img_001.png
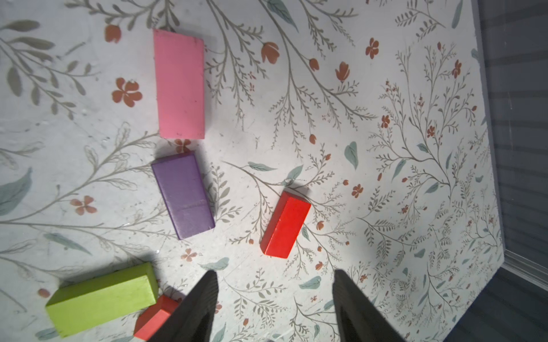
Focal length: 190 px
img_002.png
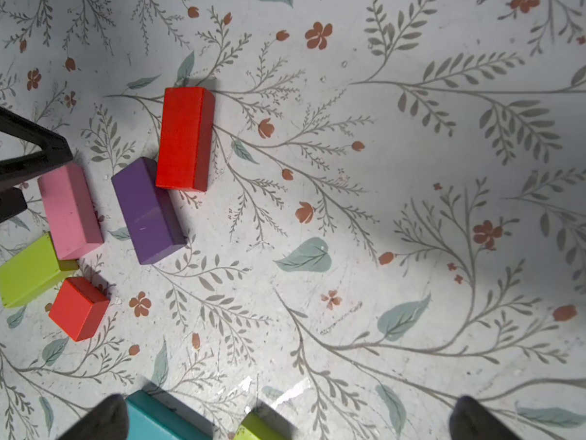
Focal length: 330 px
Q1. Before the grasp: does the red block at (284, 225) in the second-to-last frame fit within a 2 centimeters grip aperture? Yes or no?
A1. No

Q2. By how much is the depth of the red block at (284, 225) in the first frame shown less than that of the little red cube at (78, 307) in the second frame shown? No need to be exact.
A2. 4 centimeters

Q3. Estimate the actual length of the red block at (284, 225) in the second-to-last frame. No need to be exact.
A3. 6 centimeters

